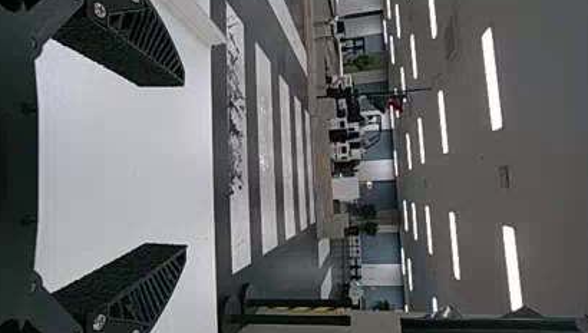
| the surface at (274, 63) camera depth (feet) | 13.4 |
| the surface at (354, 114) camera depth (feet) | 33.2 |
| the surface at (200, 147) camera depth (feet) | 1.9 |
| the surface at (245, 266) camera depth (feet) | 8.9 |
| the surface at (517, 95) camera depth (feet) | 10.7 |
